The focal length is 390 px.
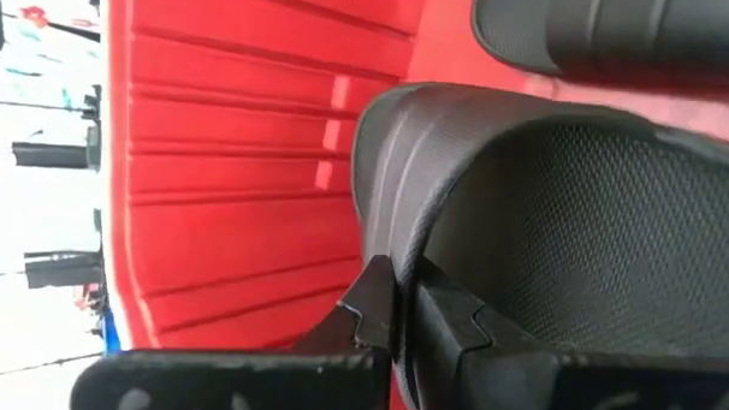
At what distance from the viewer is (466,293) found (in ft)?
0.258

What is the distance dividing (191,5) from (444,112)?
0.169 meters

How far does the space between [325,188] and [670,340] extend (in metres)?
0.232

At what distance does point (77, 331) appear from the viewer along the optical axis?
365.0 cm

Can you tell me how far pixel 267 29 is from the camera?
0.768ft

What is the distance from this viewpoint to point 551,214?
0.429 ft

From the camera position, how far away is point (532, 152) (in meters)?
0.129

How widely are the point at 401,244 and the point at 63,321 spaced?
459.3 cm

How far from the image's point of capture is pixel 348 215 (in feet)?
1.062

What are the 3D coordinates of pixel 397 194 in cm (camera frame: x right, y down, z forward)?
(0.9, -0.3, 11.0)

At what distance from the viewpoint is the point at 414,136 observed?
0.116 m

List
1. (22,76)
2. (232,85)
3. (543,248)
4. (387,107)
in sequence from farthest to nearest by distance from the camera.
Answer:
(22,76) → (232,85) → (387,107) → (543,248)

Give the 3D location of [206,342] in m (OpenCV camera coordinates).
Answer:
(-0.081, 0.070, 0.197)

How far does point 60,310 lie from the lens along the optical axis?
3.526m

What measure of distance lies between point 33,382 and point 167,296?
4.821 metres

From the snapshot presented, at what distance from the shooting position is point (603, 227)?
0.123m

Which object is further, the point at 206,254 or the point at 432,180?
the point at 206,254

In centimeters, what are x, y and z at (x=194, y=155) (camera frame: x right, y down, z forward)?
(-10.4, -3.0, 23.8)

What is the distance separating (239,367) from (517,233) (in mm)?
122

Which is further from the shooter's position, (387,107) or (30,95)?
(30,95)

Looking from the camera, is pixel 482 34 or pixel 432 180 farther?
pixel 482 34

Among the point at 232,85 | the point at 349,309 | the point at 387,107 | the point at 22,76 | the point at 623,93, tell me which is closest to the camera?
the point at 349,309

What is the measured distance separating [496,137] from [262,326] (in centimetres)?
17.6
